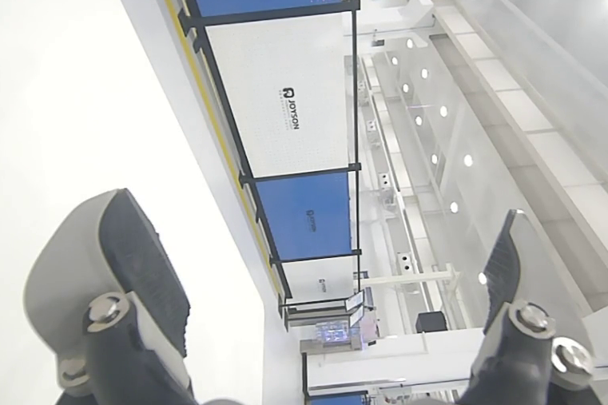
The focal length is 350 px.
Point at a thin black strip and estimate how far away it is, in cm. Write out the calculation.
Location: (342, 6)
Opposite edges: (188, 24), (360, 4)
Size in pixels = sqrt((360 - 188)^2 + (24 - 4)^2) = 173 px
True size: about 93.8 cm
Distance from the camera = focal length * true size / size in pixels = 350 * 93.8 / 173 = 189.8 cm
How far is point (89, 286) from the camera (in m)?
0.08
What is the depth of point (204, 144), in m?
1.98
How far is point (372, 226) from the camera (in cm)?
549.7
